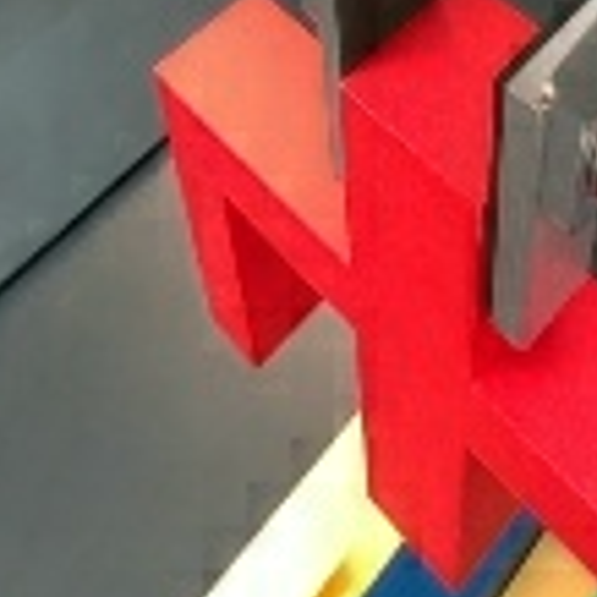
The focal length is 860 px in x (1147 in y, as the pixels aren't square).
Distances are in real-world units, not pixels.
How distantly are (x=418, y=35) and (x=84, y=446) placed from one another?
0.387m

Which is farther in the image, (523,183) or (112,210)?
(112,210)

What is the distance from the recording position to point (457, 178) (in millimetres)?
132

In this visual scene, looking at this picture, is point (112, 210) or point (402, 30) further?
point (112, 210)

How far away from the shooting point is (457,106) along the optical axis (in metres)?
0.138

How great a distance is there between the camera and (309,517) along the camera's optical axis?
0.397 metres

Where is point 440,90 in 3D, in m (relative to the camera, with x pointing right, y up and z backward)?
(0.023, 0.025, -0.140)

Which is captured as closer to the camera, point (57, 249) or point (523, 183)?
point (523, 183)

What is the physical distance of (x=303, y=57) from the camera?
0.619 feet

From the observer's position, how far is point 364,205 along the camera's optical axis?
15.5 cm

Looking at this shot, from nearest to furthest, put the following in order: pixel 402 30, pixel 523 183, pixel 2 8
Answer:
1. pixel 523 183
2. pixel 402 30
3. pixel 2 8

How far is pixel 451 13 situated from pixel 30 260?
454 mm

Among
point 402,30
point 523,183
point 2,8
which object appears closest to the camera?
point 523,183

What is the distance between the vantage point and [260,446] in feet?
1.580

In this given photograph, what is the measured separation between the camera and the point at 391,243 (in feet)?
0.500

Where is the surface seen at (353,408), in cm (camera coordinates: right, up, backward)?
(3.2, -4.7, -48.7)

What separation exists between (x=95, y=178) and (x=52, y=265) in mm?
52

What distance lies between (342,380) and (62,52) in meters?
0.243

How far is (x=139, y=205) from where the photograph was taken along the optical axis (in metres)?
0.578

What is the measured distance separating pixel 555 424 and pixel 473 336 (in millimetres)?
18

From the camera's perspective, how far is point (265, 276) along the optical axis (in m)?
0.224

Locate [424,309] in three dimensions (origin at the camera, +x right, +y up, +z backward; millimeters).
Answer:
(23, -2, -153)
